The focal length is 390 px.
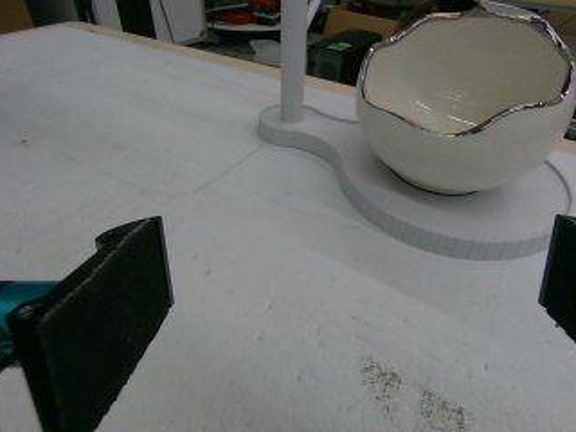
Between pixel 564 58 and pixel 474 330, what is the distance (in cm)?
16.4

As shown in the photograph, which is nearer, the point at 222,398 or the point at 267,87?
the point at 222,398

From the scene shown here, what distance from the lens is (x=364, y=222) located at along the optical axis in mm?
258

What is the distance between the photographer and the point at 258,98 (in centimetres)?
41.3

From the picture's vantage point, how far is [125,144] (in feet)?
1.089

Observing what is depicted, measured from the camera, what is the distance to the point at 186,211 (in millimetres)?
264

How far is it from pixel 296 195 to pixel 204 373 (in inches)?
5.56

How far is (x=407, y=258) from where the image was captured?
23.2 cm

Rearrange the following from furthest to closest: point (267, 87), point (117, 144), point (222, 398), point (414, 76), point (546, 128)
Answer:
point (267, 87) > point (117, 144) > point (414, 76) > point (546, 128) > point (222, 398)

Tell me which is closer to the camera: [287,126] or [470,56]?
[470,56]

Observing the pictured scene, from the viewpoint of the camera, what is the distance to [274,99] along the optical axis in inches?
16.18

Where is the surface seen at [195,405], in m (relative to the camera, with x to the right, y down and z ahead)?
(-0.038, 0.079, 0.165)

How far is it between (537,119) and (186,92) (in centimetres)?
33.5

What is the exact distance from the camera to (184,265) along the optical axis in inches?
8.92

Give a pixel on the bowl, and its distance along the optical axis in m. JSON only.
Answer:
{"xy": [461, 108], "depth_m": 0.280}

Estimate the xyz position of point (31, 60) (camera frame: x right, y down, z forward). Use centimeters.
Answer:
(-30.9, -18.8, 49.0)

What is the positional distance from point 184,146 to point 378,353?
0.232m

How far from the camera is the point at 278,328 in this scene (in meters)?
0.194
